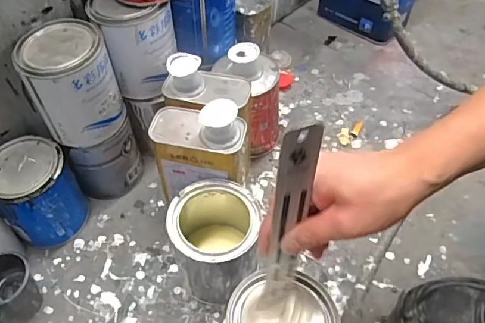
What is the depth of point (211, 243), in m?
0.511
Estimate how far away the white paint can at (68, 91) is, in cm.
58.0
